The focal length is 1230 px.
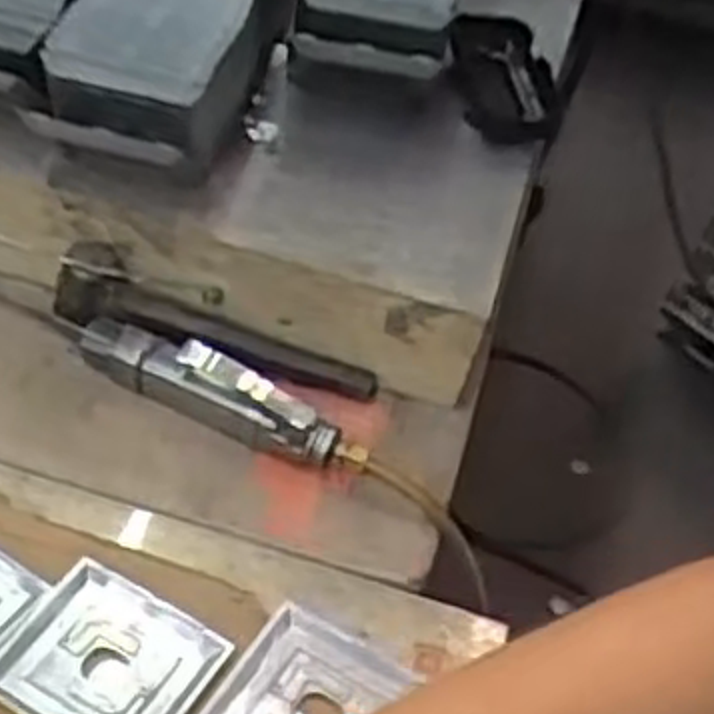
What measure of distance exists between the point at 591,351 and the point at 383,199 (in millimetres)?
1096

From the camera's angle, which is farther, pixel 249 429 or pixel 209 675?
pixel 249 429

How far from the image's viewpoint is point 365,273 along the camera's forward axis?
2.219ft

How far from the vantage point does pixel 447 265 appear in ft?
2.272

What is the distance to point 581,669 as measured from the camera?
1.319ft

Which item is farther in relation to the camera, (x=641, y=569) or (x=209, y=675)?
(x=641, y=569)

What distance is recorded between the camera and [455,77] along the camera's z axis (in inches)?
31.43

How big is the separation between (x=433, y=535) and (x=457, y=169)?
0.233m

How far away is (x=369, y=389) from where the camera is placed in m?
0.710

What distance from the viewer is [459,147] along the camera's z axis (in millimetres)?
777

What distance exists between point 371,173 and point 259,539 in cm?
23.6

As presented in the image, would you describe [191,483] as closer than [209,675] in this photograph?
No

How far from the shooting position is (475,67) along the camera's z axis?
0.808 meters

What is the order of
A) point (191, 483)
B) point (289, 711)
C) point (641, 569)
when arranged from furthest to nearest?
point (641, 569), point (191, 483), point (289, 711)

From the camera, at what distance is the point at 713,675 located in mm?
409

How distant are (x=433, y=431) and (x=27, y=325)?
24.0 centimetres

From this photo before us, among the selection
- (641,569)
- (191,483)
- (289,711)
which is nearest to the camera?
(289,711)

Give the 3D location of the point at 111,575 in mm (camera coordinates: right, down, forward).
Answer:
(-119, 105, 583)

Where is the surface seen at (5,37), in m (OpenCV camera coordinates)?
(-0.188, -0.169, 0.667)

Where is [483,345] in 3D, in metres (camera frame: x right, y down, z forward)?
(0.066, -0.005, 0.684)

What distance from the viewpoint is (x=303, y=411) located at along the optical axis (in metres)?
0.651

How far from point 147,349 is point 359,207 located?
5.64 inches

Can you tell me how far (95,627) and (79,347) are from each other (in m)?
0.187
